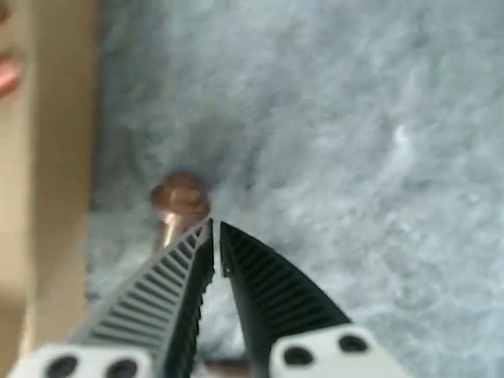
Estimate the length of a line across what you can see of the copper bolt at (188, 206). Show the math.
True size ~ 1.8 cm
Opposite edges: (155, 211), (210, 203)
Apparent size = sqrt((210 - 155)**2 + (211 - 203)**2) = 56 px
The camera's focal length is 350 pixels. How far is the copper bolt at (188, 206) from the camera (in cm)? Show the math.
Depth = focal length * true size / apparent size = 350 * 1.8 / 56 = 11.2 cm
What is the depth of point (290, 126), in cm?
10.9
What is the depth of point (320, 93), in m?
0.104
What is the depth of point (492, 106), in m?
0.102
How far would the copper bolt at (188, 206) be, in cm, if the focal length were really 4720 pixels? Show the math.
Depth = focal length * true size / apparent size = 4720 * 1.8 / 56 = 151.7 cm
